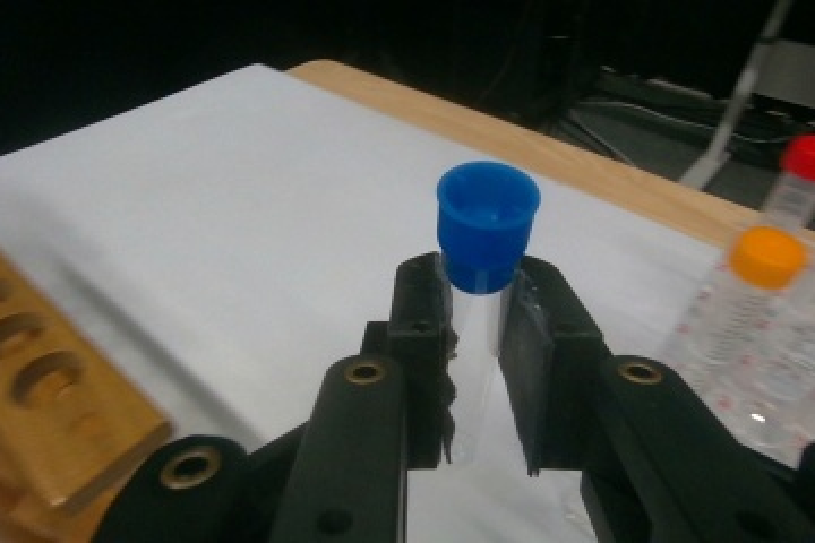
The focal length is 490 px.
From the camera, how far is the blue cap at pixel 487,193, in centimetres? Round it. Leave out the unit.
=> 7
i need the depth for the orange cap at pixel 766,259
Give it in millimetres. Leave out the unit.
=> 157
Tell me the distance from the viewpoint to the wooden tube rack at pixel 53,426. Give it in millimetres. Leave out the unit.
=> 152
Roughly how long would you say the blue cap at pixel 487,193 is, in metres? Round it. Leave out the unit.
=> 0.02
